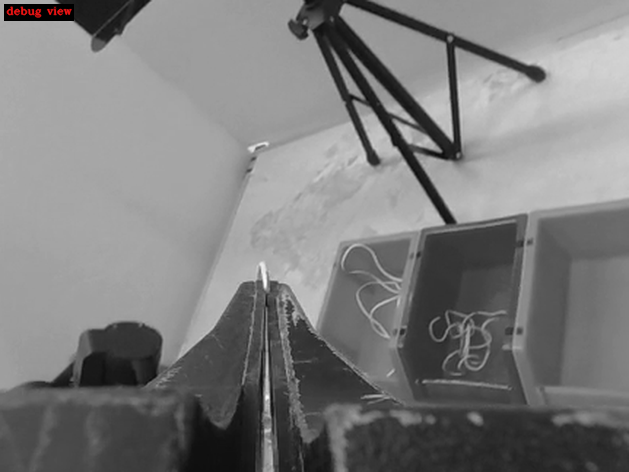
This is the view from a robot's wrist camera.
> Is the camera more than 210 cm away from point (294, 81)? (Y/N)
N.
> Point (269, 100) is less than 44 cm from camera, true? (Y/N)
N.
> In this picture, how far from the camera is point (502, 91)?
79.4 cm.
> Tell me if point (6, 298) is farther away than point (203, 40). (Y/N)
N.
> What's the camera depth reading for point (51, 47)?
94.6 cm.
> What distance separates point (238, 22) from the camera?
93.6 cm.
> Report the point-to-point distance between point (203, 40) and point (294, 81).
17.5 cm.
